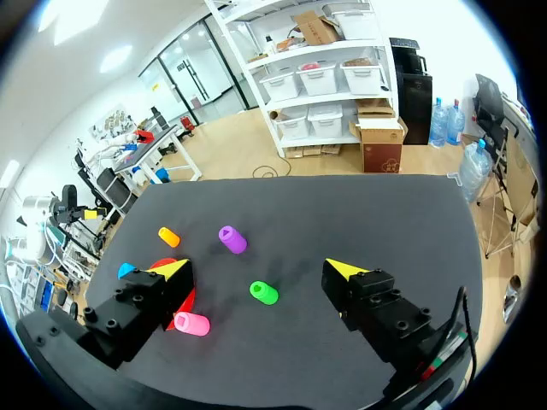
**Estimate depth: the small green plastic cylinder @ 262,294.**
223 mm.

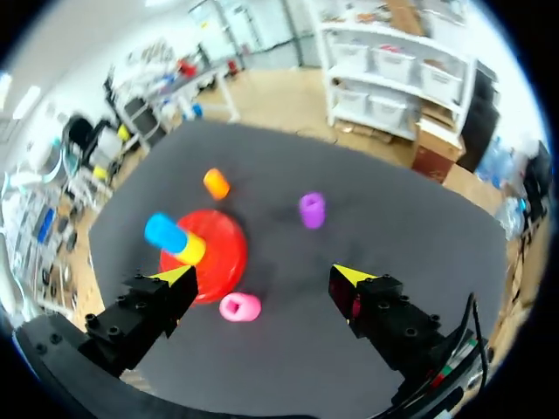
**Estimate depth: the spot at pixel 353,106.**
1347 mm.

